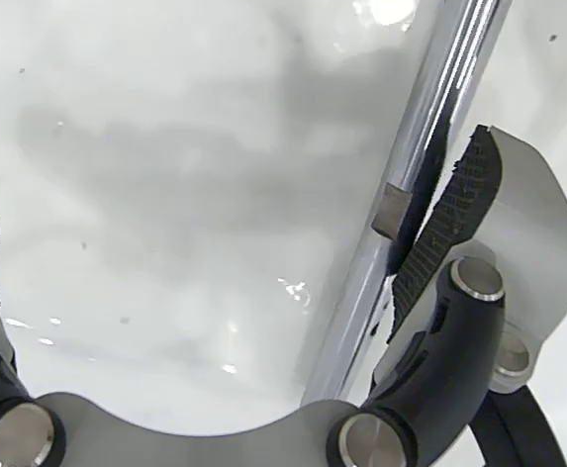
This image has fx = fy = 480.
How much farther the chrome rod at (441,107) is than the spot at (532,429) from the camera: 3.4 centimeters.
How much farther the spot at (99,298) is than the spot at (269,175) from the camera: 2.9 centimeters.
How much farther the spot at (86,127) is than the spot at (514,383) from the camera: 4.0 centimeters.
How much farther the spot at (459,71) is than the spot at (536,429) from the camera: 2.9 centimeters.
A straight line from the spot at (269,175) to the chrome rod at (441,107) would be 5.2 centimeters long.
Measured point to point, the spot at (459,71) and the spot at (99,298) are 13.9 centimeters apart.
